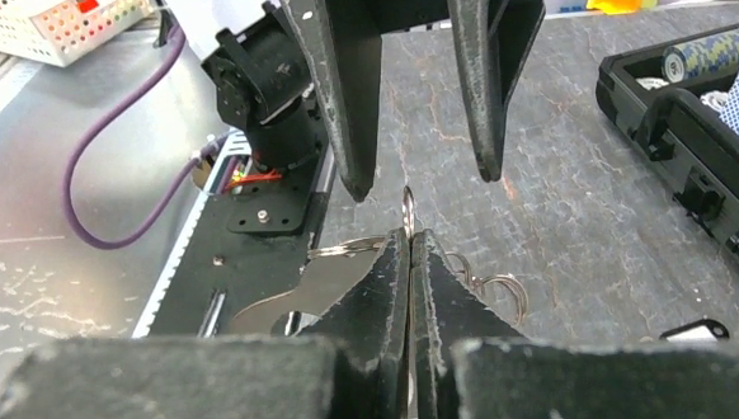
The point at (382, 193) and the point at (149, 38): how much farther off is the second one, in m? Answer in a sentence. Depth-wise, the point at (149, 38) exceeds the point at (382, 193) by 0.295 m.
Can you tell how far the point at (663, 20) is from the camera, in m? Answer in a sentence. The camera sees the point at (663, 20) at a depth of 0.589 m.
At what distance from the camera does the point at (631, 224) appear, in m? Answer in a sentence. Seen from the camera, the point at (631, 224) lies at a depth of 0.420 m.
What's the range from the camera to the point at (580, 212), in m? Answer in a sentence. As far as I can tell, the point at (580, 212) is 0.438 m from the camera.
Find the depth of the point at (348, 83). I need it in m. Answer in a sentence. The range from the camera to the point at (348, 83) is 0.157 m.
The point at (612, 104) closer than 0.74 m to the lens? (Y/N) Y
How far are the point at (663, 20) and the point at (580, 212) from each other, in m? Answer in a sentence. Taking depth into account, the point at (663, 20) and the point at (580, 212) are 0.312 m apart.
